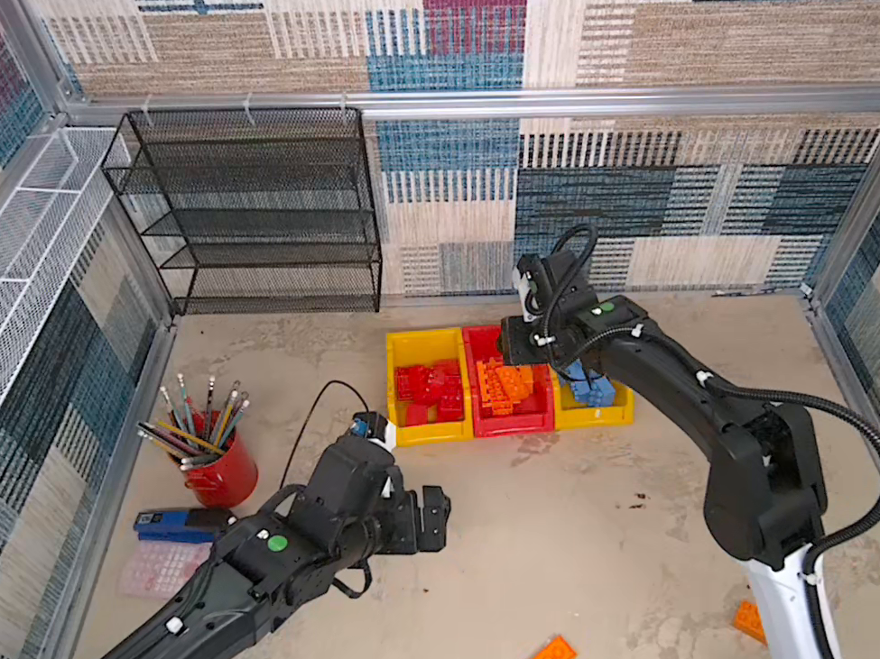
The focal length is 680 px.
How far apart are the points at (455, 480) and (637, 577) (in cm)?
28.6
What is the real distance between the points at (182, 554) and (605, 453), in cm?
61.2
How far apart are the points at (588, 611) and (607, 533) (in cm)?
11.6
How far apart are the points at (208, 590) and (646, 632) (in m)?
0.574
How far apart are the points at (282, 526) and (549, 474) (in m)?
0.522
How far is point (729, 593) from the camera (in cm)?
89.4
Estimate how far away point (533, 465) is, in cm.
102.3
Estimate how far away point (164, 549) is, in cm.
92.1
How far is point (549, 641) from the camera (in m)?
0.854
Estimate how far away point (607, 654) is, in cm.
84.1
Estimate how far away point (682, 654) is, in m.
0.844
